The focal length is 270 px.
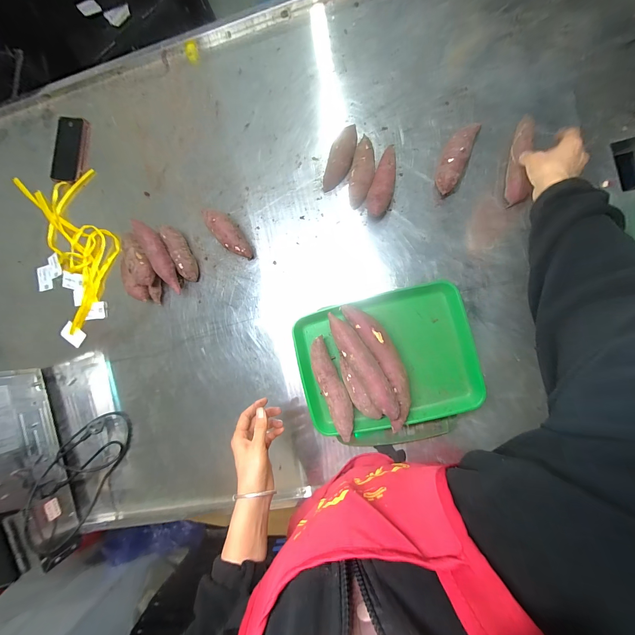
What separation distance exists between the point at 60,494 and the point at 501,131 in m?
1.22

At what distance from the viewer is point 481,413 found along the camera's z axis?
55.2cm

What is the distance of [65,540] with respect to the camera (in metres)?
0.59

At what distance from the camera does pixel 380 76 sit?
59.1cm

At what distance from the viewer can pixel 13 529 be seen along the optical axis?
547 mm

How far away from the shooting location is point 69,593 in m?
1.06

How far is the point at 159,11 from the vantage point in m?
0.92

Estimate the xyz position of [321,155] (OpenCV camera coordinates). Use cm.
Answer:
(0.8, -35.8, 60.9)

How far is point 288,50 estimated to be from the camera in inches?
24.29

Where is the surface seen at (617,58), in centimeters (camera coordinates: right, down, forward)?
(57.1, -49.3, 52.3)

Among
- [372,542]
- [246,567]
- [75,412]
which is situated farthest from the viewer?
[75,412]

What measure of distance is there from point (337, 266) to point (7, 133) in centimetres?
95.1

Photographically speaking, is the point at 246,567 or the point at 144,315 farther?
the point at 144,315

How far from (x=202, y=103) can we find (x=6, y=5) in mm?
1210

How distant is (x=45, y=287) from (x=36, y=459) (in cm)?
40.6

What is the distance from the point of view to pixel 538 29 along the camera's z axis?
543 millimetres

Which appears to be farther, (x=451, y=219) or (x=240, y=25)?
(x=240, y=25)

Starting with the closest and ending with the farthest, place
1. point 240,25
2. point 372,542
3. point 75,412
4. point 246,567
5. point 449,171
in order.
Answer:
point 372,542 → point 246,567 → point 449,171 → point 240,25 → point 75,412

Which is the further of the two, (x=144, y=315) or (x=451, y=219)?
(x=144, y=315)

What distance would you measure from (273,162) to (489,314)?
1.870ft

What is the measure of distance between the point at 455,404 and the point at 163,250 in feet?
2.11

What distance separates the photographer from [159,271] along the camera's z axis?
1.903 ft

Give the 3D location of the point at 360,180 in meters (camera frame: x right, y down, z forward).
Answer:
(0.087, -0.277, 0.553)
